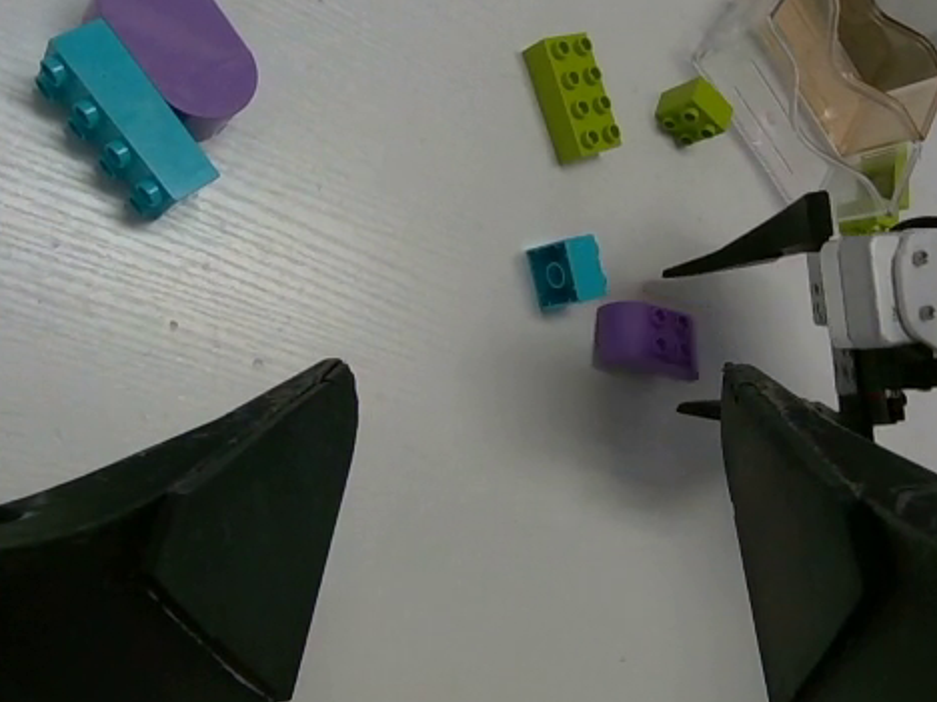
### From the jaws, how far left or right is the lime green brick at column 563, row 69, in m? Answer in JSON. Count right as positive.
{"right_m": 0.003}

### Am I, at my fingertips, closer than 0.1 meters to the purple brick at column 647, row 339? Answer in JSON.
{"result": false}

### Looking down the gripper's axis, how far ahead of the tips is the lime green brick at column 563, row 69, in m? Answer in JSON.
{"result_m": 0.266}

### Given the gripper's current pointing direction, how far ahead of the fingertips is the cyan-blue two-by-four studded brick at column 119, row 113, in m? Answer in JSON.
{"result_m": 0.130}

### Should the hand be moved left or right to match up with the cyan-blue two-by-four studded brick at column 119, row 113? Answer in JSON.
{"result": "left"}

